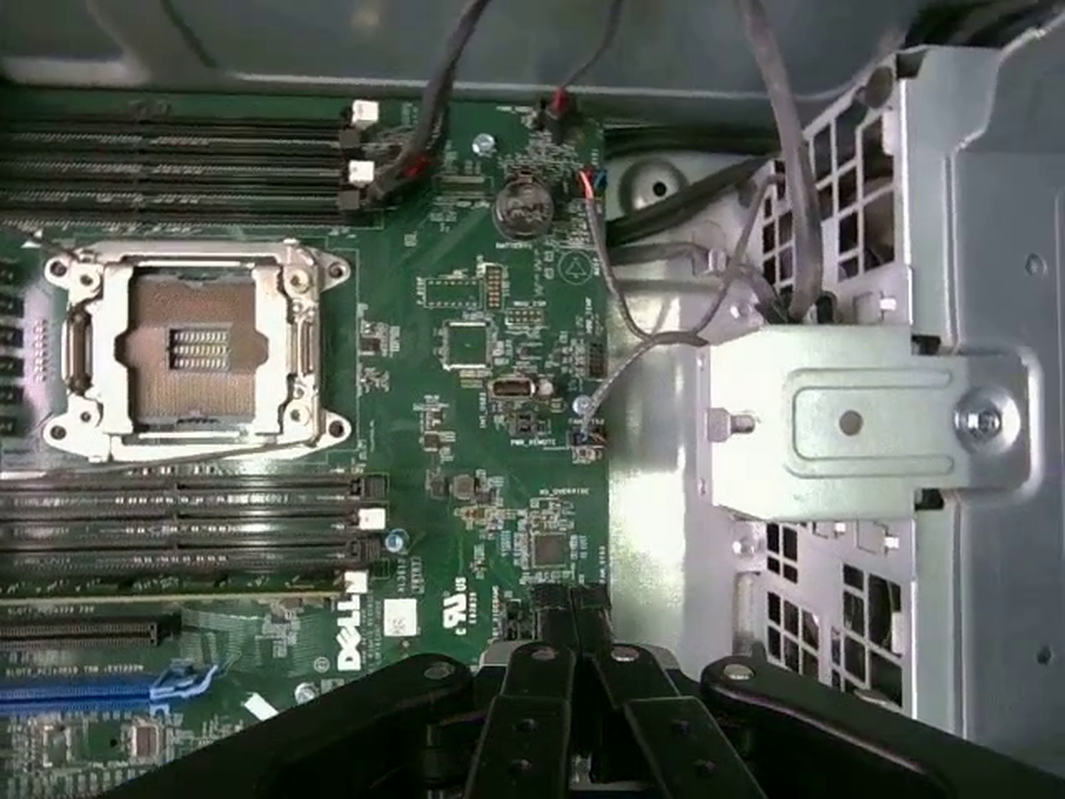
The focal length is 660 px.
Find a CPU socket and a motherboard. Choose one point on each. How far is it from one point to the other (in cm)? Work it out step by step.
CPU socket: pixel (190, 337), depth ≈ 22.6 cm
Motherboard: pixel (302, 461), depth ≈ 22.9 cm
Difference in the image plane ≈ 5.8 cm
Depth difference = 22.9 - 22.6 = 0.3 cm
Straight-line distance = sqrt(difference in the image plane^2 + depth difference^2) = sqrt(5.8^2 + 0.3^2) = 5.8 cm
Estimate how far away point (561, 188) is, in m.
0.240
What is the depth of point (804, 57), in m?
0.219
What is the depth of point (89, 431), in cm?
22.1
